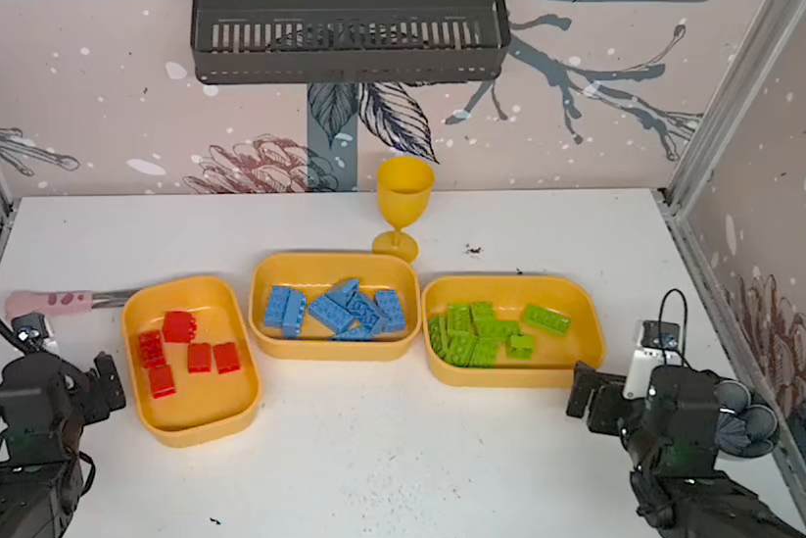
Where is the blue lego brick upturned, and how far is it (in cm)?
(285, 306), 106.8 cm
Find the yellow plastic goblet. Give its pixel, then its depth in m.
(405, 186), 1.062 m
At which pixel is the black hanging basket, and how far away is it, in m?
(454, 28), 0.979 m
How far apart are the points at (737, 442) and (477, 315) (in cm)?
36.9
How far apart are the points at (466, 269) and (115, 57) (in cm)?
64.6
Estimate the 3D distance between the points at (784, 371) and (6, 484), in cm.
102.3
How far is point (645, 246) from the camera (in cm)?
119.2
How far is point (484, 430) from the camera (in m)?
0.97
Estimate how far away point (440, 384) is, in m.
1.01
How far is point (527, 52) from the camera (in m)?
1.09
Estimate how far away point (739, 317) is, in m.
1.12
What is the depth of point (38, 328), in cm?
78.2
